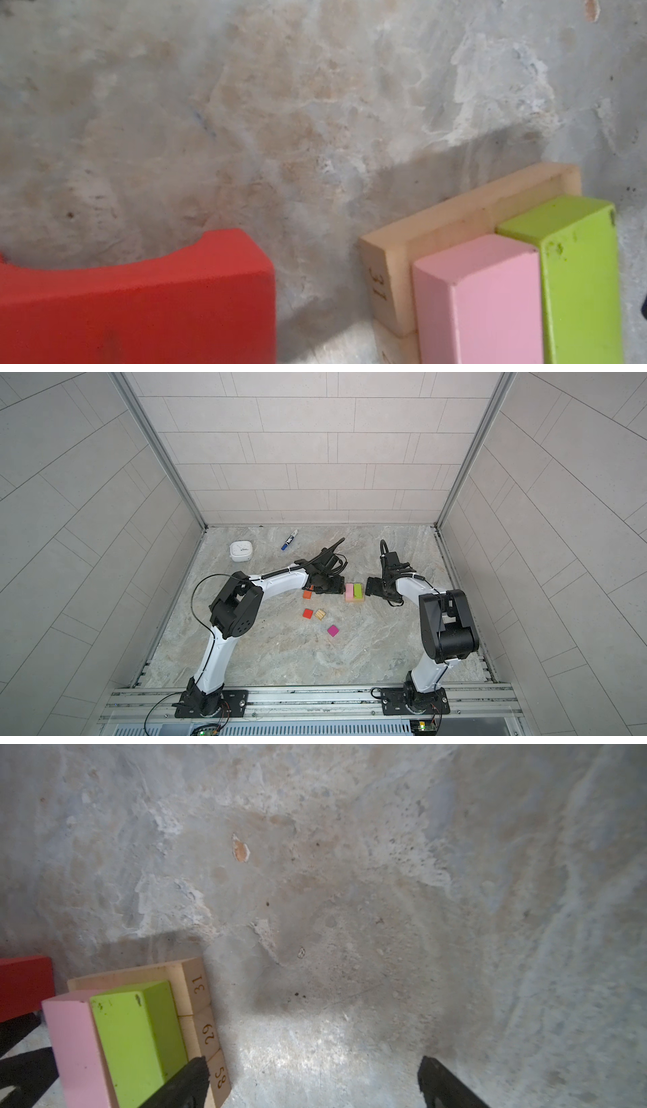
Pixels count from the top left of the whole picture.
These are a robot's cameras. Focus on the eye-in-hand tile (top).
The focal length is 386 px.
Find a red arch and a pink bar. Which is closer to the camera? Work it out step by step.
Red arch: pixel (58, 353), depth ≈ 6.5 cm
Pink bar: pixel (484, 339), depth ≈ 9.6 cm
Depths: 6.5 < 9.6
Closer to the camera: red arch
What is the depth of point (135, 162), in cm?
8.9
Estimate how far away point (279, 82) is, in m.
0.10
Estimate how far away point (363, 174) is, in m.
0.11
